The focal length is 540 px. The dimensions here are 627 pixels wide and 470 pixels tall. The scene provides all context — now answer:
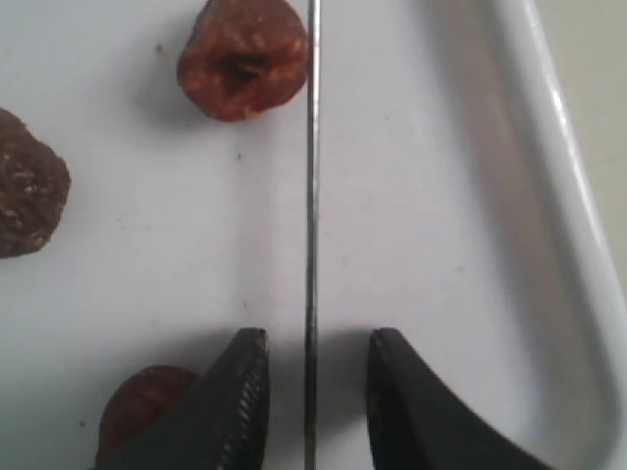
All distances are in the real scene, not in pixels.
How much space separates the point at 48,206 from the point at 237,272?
0.041m

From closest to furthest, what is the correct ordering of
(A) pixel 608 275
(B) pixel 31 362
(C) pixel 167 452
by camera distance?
1. (C) pixel 167 452
2. (A) pixel 608 275
3. (B) pixel 31 362

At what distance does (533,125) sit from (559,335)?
4.6 centimetres

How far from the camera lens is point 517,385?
0.123 m

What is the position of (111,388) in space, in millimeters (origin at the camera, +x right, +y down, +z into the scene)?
(-49, 37, 134)

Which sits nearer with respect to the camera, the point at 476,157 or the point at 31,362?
the point at 476,157

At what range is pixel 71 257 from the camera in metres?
0.129

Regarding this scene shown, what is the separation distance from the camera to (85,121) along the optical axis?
122 millimetres

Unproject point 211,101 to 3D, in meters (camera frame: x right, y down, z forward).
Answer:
(-0.019, -0.025, 0.102)

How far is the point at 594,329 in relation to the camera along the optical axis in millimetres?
113

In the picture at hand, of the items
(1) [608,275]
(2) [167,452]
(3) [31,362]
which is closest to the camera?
(2) [167,452]

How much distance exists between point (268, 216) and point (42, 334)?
63 mm

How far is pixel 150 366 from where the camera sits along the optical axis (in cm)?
13.2

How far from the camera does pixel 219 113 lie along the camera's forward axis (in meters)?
0.104

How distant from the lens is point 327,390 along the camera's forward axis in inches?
5.04

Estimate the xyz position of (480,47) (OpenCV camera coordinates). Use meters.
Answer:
(0.034, -0.038, 0.108)

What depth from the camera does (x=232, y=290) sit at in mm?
126

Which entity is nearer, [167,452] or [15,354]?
[167,452]

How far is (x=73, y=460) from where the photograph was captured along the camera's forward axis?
0.139m

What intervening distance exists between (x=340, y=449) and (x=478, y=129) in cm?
8.0

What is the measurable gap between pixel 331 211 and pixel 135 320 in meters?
0.053

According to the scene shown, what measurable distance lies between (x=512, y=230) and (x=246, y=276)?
60mm
